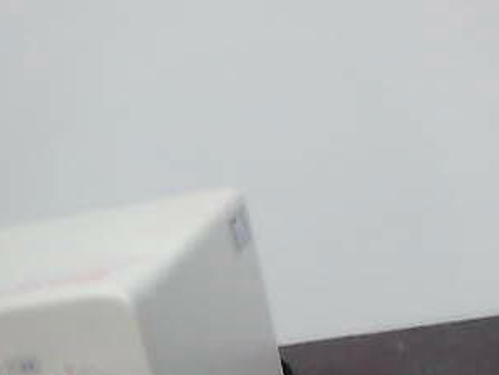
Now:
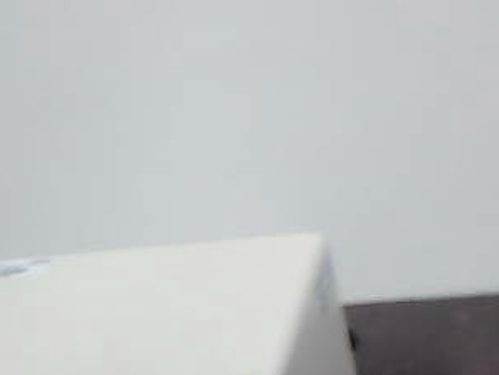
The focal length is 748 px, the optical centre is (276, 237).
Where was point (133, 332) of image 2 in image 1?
[33, 256]
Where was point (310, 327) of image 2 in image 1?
[218, 250]
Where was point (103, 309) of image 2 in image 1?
[6, 251]
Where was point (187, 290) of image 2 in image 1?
[95, 232]
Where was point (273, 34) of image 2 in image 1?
[203, 67]
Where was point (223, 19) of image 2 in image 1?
[155, 54]
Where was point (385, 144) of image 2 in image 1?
[314, 172]
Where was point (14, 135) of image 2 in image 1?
out of view
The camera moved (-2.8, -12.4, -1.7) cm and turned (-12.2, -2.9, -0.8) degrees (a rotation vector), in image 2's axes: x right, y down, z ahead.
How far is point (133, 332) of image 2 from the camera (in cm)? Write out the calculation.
In image 1: (33, 256)
Lens distortion: small
Corrected for the turn = (33, 256) rotated by (12.2, 2.9, 0.8) degrees = (71, 93)
Disparity in y = 93 − 332 = -239 px
Pixels from centre = 93 − 237 = -144 px
Depth = (focal length × move down − pixels from centre × move ahead) ÷ disparity = (748 × (-12.4) − (-144) × (-1.7)) ÷ (-239) = (-9275.2 − 244.8) ÷ (-239) = -9520 ÷ (-239) = 39.8 cm
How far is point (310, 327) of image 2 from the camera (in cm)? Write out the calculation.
In image 1: (218, 250)
Lens distortion: small
Corrected for the turn = (218, 250) rotated by (12.2, 2.9, 0.8) degrees = (256, 88)
Disparity in y = 88 − 327 = -239 px
Pixels from centre = 88 − 237 = -149 px
Depth = (focal length × move down − pixels from centre × move ahead) ÷ disparity = (748 × (-12.4) − (-149) × (-1.7)) ÷ (-239) = (-9275.2 − 253.3) ÷ (-239) = -9528.5 ÷ (-239) = 39.9 cm
